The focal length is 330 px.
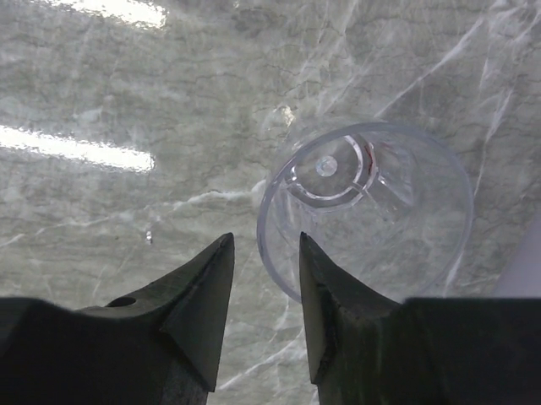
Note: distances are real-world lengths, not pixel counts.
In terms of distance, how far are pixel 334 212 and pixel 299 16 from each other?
0.389ft

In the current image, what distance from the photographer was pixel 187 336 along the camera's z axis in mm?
71

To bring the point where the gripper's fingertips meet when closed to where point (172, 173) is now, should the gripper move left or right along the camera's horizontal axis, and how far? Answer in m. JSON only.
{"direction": "left", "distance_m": 0.060}

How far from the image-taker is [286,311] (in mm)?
256

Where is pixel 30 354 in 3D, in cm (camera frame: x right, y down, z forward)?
(-2.4, 1.5, 3.2)

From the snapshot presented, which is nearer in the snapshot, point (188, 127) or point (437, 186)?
point (188, 127)

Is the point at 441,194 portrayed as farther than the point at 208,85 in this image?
Yes

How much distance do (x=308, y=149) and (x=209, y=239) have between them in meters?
0.091

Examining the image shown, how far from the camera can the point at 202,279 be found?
0.301 feet

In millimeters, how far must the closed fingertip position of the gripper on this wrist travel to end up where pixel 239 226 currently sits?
78

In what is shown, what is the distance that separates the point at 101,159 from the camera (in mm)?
202

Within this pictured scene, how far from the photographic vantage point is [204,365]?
8.7 cm

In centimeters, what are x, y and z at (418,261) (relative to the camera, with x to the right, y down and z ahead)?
(10.4, 4.5, 24.2)

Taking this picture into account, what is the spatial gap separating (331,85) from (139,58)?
0.354ft

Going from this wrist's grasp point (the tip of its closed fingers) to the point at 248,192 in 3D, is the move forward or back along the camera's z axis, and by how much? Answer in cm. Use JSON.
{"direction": "forward", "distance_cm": 6.6}

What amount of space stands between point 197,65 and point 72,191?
0.372ft

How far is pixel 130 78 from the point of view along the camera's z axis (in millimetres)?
185

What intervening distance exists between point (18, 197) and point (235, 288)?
154 millimetres

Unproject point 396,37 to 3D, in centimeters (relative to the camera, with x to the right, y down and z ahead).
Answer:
(6.6, -9.0, 18.2)

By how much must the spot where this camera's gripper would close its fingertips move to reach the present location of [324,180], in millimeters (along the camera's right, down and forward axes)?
(35, -32, 63)

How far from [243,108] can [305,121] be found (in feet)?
0.122

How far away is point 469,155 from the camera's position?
21.1 cm

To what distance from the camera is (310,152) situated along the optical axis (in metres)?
0.199

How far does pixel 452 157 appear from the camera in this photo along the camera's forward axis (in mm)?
211

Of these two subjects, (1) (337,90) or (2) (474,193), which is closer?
(1) (337,90)
